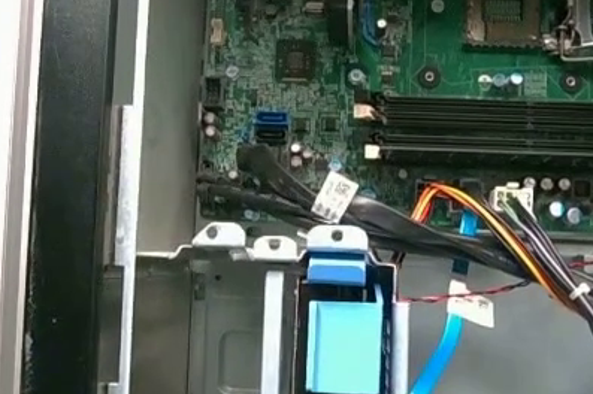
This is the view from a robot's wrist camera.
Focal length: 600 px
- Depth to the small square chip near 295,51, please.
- approx. 0.317 m
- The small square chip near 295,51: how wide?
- approx. 0.022 m
